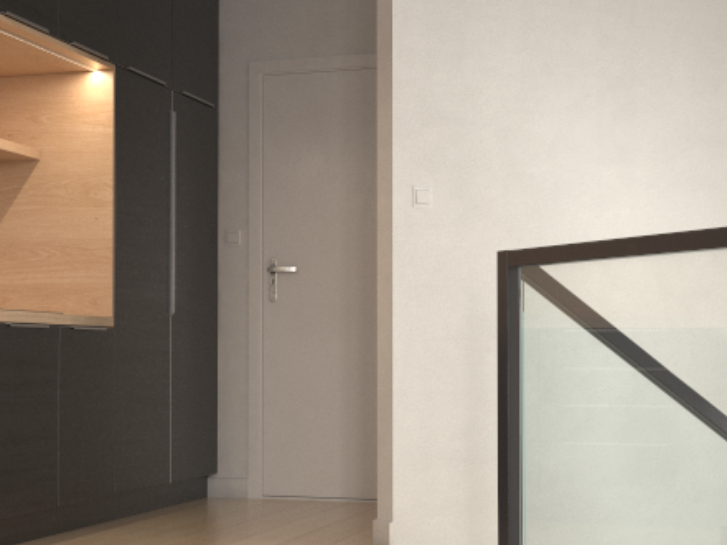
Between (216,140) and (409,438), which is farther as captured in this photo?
(216,140)

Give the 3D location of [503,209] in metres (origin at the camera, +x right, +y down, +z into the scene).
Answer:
(0.52, -0.23, 5.53)

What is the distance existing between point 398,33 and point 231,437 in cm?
254

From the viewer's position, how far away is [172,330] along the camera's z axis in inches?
259

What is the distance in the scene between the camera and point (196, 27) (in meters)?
6.93

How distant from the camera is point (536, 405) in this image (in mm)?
4227

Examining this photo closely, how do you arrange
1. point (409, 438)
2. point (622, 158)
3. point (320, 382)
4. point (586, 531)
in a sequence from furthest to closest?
point (320, 382) → point (622, 158) → point (409, 438) → point (586, 531)

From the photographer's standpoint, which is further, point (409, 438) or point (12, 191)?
point (12, 191)

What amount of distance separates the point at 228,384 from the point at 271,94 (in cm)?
143

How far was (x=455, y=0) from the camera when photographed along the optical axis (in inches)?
215

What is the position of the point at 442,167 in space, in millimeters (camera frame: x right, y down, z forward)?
(287, -386, 5405)

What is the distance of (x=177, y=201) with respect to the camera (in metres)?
6.65

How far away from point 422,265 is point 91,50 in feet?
5.31

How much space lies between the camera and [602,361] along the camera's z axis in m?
3.98

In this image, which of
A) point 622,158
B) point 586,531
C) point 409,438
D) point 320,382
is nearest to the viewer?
point 586,531

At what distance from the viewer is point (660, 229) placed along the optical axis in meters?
5.90

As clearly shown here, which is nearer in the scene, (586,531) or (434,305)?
(586,531)

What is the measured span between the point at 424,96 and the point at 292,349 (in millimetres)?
2017

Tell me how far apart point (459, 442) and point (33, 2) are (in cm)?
225

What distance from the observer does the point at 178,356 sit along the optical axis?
664 cm

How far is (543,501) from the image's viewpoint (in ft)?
13.7

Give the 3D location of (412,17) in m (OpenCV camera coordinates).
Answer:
(0.18, -0.93, 5.37)

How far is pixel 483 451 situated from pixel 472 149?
112 centimetres
